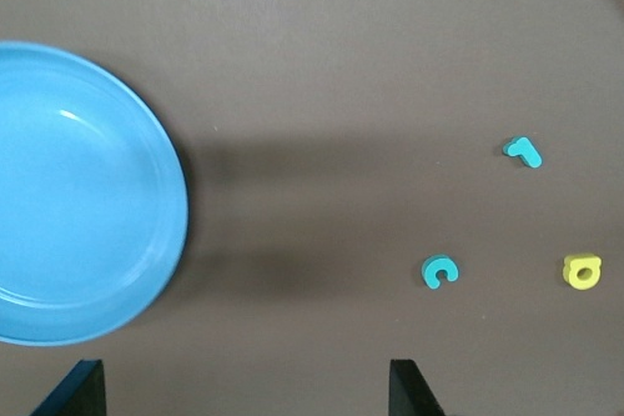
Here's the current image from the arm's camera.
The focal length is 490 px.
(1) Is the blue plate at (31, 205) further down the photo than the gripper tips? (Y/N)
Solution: N
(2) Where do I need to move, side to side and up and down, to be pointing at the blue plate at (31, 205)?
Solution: Left: 155 millimetres, up: 36 millimetres
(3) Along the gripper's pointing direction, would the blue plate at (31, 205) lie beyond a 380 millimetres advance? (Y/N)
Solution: N
